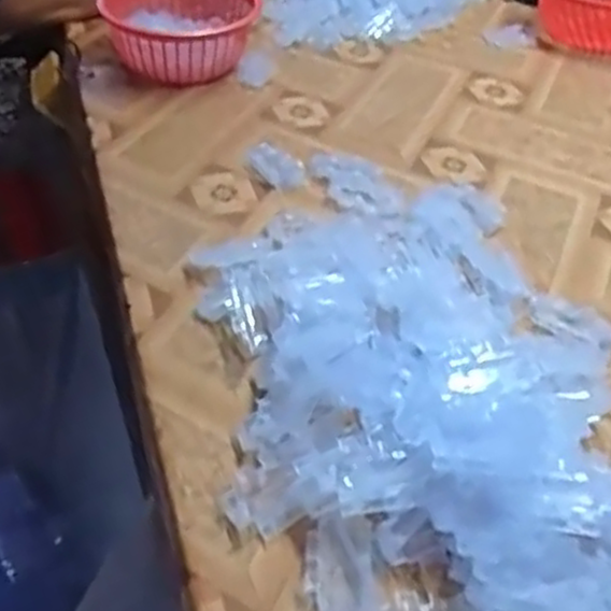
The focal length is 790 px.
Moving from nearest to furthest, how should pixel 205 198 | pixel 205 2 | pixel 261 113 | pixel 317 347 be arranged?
pixel 317 347 → pixel 205 198 → pixel 261 113 → pixel 205 2

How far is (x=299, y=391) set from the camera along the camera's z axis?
0.546m

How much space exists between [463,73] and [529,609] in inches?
27.60

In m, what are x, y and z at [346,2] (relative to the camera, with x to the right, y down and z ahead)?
(0.059, -0.429, 1.080)

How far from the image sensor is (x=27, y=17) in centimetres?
99.5

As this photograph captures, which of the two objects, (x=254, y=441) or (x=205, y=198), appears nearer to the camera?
(x=254, y=441)

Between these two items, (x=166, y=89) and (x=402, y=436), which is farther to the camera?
(x=166, y=89)

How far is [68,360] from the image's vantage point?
119.4 cm

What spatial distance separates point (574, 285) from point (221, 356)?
0.314 meters

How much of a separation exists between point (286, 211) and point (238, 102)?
0.221m

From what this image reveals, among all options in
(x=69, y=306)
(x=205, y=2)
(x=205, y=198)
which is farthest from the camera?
(x=69, y=306)

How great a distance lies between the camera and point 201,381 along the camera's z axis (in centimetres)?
58.3

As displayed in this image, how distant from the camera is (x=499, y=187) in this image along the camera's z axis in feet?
2.620

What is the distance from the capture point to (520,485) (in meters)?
0.481

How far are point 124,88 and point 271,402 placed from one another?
1.664 feet

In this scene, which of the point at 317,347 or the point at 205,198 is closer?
the point at 317,347

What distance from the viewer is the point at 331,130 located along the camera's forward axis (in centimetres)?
86.1

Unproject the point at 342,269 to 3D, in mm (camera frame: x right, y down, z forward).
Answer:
(29, -30, 632)

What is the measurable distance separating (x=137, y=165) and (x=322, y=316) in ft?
1.007

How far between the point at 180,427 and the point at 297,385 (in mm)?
87

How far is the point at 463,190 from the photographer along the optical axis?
0.766m

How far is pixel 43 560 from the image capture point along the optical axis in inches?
44.99

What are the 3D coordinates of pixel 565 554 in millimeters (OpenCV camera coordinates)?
(143, 136, 463)
